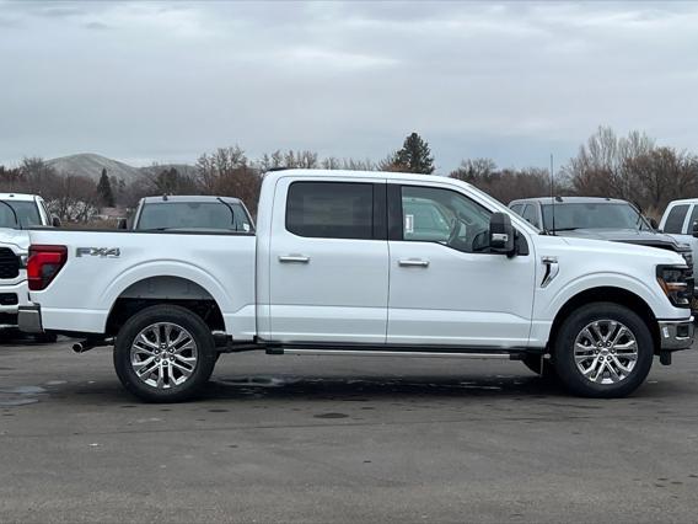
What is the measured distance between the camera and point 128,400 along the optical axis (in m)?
9.24

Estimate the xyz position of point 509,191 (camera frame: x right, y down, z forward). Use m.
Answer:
(7.02, -3.09, 43.19)

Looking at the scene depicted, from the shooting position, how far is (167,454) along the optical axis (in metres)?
7.09

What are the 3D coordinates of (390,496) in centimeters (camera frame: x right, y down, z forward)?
(25, 144, 607)

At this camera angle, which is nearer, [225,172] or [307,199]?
[307,199]

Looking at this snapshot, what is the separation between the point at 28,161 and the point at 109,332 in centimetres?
4621

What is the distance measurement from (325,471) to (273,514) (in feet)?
3.25

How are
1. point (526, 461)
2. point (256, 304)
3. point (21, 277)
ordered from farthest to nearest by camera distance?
point (21, 277) > point (256, 304) > point (526, 461)

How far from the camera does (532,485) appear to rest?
6320 millimetres

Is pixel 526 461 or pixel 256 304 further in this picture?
pixel 256 304

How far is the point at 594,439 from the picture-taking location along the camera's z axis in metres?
7.59

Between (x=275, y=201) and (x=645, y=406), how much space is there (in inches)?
153

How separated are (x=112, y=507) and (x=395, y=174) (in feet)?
15.1

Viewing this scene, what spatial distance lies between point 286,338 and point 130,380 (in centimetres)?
145

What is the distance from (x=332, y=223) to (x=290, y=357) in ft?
12.3

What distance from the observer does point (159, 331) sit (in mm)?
8952

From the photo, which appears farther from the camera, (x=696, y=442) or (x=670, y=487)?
(x=696, y=442)

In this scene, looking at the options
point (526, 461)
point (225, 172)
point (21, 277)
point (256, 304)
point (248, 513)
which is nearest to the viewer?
point (248, 513)

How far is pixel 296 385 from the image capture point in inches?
402

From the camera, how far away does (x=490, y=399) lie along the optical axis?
30.8 ft

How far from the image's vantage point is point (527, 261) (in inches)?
359

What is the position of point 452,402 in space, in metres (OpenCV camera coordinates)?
(0.97, 1.31, 9.18)

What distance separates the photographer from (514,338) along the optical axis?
9.11m
